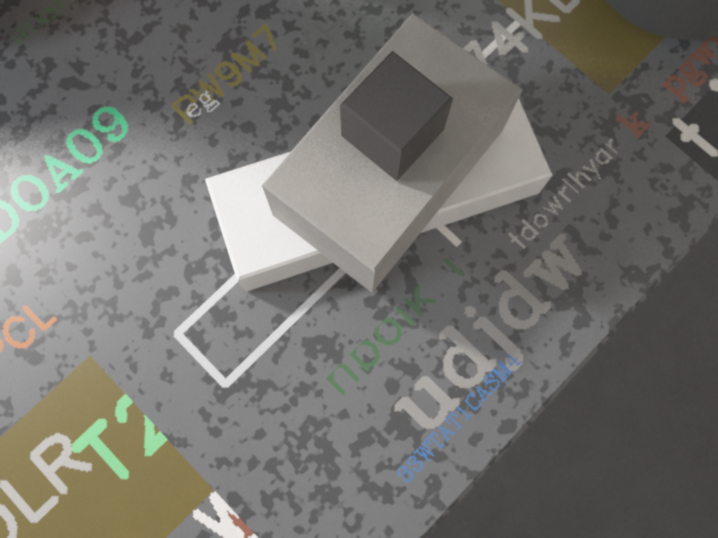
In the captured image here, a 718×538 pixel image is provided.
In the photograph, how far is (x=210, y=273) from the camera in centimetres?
27.6

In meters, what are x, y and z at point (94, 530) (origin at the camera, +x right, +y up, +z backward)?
(-0.095, -0.094, -0.253)

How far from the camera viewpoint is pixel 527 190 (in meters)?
0.273

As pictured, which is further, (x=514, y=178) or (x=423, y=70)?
(x=514, y=178)

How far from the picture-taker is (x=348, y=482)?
25.8 centimetres

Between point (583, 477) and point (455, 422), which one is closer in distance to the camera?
point (455, 422)

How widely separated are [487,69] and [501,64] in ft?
0.220

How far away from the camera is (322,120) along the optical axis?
0.231 meters

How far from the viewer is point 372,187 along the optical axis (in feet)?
0.739

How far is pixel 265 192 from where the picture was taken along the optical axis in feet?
0.760

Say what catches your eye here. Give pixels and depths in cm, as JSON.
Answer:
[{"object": "block", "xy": [364, 196], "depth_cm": 22.5}]

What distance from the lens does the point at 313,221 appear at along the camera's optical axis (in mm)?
223

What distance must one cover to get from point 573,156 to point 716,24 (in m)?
0.078

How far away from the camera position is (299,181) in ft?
0.740

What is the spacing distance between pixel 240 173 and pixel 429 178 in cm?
7.6

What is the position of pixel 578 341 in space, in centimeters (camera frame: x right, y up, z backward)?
(8.4, -2.8, -27.0)

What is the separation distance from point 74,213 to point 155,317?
55mm

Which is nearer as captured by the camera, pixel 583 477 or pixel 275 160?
pixel 275 160
